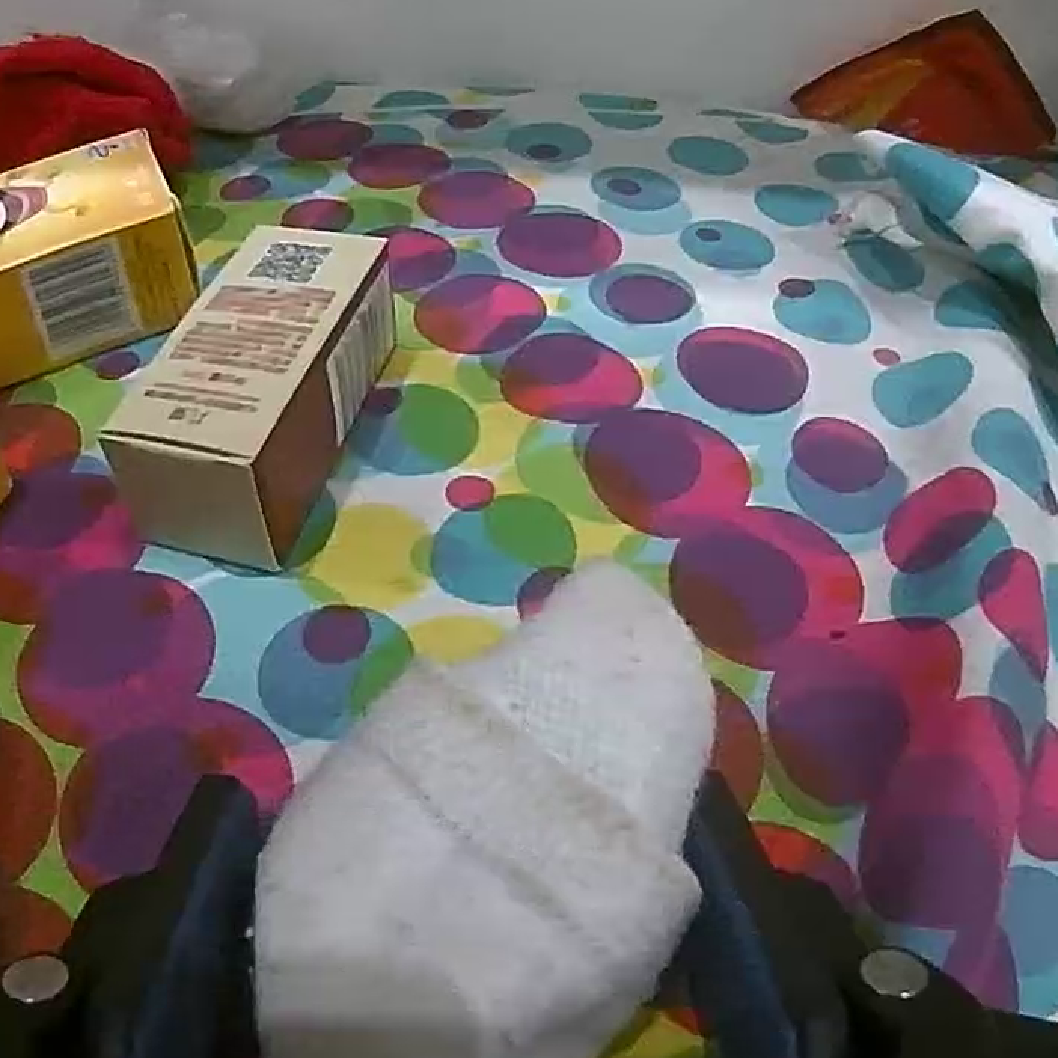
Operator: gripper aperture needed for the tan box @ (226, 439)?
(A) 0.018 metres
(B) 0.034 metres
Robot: (B)
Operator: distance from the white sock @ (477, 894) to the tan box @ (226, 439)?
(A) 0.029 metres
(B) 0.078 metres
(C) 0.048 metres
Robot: (B)
